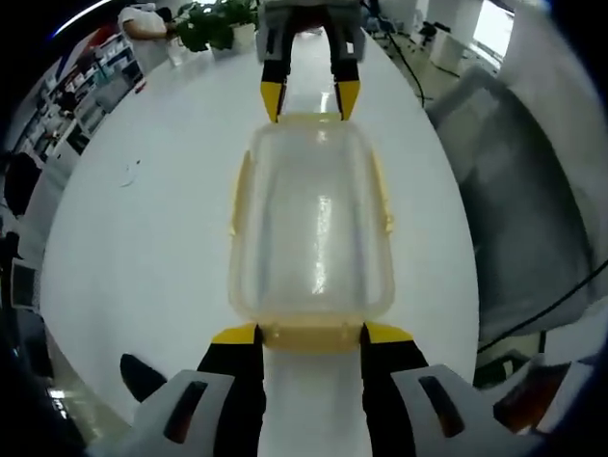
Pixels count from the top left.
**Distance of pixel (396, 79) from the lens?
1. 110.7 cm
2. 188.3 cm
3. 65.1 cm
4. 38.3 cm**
4. 38.3 cm

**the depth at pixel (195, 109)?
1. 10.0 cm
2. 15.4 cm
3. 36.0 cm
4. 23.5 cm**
3. 36.0 cm

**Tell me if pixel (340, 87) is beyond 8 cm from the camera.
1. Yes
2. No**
1. Yes

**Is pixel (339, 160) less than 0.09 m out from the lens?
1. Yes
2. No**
2. No

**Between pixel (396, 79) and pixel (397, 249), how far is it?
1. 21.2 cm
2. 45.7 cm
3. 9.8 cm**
2. 45.7 cm

